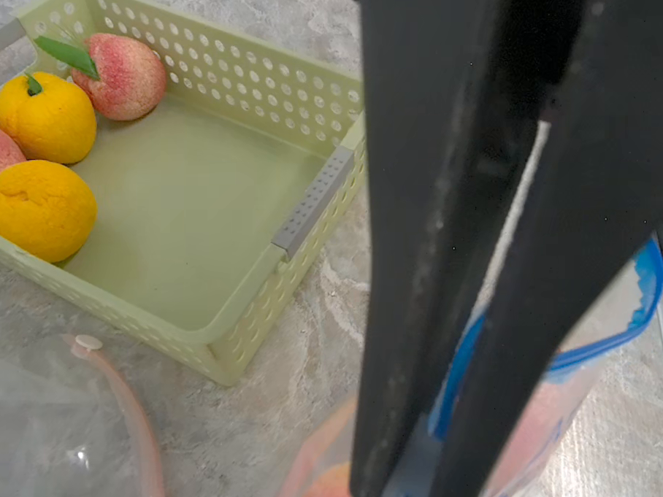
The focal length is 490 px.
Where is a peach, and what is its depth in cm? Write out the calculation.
Position in the image: (128, 87)
Endpoints: (103, 114), (138, 41)
Span in pixels = sqrt((138 - 103)**2 + (114 - 41)**2) = 81 px
Real span ~ 6.2 cm
Distance = focal length * real span / span in pixels = 490 * 6.2 / 81 = 37.5 cm
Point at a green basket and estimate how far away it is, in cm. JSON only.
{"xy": [226, 182], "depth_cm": 39.4}
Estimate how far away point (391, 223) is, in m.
0.062
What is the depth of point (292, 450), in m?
0.285
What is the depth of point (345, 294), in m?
0.344
